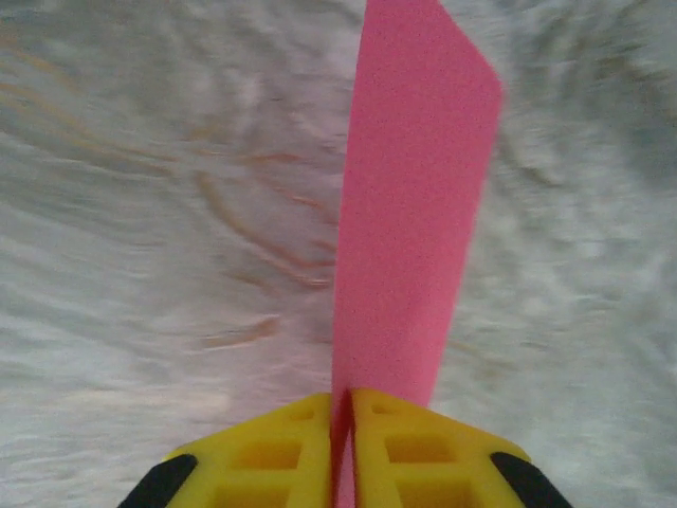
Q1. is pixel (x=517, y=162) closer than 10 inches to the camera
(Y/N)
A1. Y

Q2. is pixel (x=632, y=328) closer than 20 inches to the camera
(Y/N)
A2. Y

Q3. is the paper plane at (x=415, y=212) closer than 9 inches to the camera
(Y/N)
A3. Y

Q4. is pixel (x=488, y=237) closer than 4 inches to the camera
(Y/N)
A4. N

